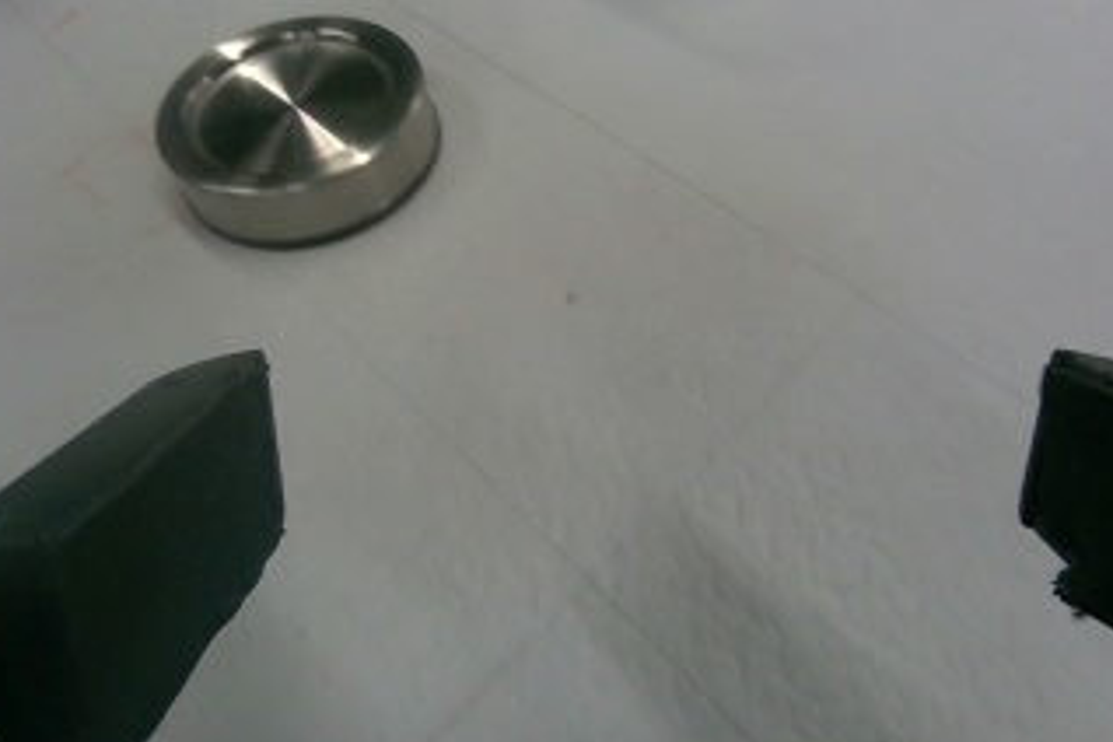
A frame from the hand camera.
Measure the width of the round metal lid @ (299, 124) from the image.
A. 1.0 inches
B. 1.6 inches
C. 2.6 inches
=> C
Depth to the round metal lid @ (299, 124), please.
A. 7.9 inches
B. 15.8 inches
=> A
